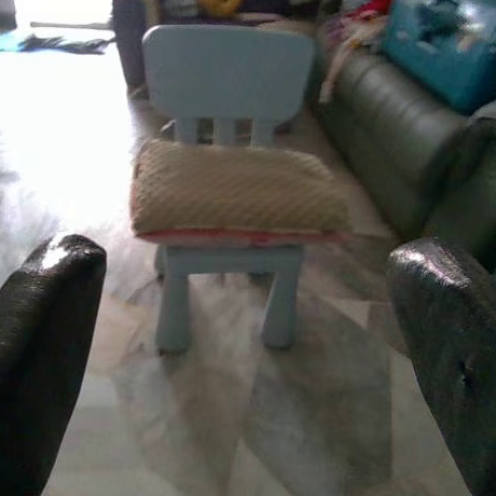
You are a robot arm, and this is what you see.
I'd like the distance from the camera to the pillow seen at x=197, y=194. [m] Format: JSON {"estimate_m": 0.857}
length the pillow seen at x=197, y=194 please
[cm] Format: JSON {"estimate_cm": 43.1}
